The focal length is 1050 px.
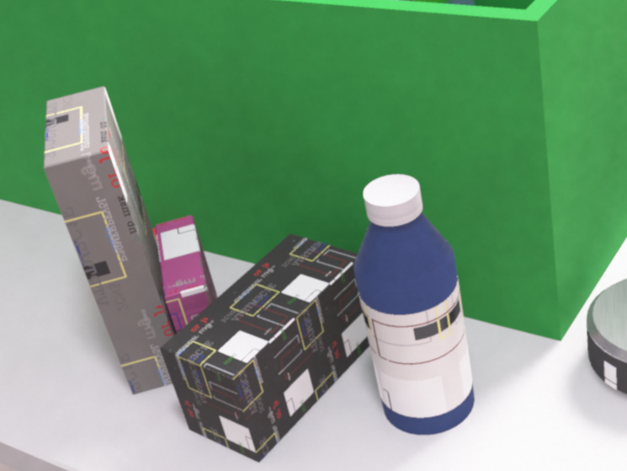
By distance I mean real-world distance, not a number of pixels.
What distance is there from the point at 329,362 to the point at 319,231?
0.11 meters

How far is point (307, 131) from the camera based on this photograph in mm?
686

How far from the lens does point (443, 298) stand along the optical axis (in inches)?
22.56

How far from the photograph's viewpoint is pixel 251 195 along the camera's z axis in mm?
757

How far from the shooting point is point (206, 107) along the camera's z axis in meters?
0.73

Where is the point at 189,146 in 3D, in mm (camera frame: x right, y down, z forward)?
(-89, -65, 763)

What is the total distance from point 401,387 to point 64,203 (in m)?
0.22

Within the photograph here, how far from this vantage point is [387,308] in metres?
0.57

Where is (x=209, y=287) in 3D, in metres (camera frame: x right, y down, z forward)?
(-0.069, 0.035, 0.703)

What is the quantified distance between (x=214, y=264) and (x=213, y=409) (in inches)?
7.94

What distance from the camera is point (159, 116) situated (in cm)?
76.3

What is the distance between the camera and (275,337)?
614 millimetres

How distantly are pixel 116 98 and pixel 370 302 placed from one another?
0.30 metres

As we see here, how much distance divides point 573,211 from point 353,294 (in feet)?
0.48

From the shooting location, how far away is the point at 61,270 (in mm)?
845

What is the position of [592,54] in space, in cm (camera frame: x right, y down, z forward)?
(16.4, -10.6, 61.9)

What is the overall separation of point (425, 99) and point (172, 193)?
264mm

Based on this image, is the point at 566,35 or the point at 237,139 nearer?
the point at 566,35

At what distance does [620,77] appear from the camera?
0.67m
